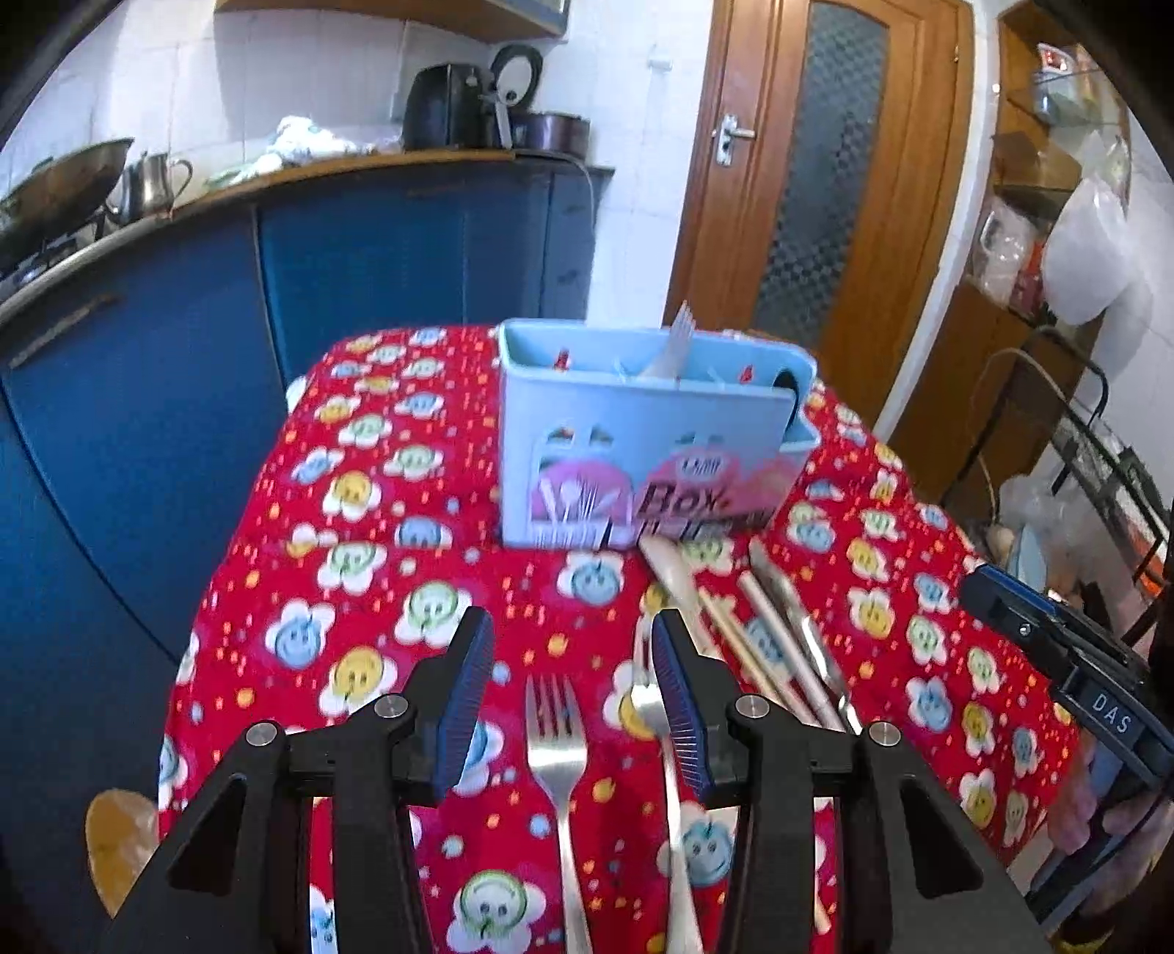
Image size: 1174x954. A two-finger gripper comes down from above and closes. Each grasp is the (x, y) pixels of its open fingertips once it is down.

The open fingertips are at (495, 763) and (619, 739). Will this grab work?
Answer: Yes

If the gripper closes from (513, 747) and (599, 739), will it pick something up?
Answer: Yes

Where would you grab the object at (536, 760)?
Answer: [[501, 746], [609, 738]]

